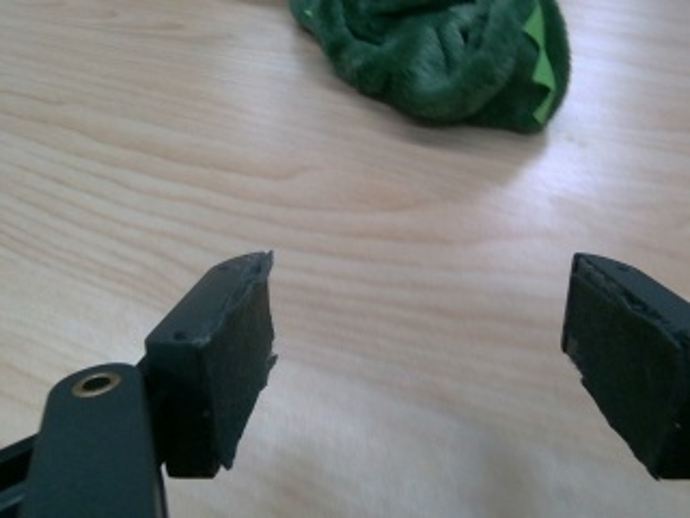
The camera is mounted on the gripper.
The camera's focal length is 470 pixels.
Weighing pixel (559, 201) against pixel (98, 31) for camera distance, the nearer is pixel (559, 201).
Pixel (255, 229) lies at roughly 183 millimeters from the camera.
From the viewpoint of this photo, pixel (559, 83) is 208 millimeters away.
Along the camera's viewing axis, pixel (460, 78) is 204 millimeters out.
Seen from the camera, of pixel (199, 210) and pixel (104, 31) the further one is pixel (104, 31).
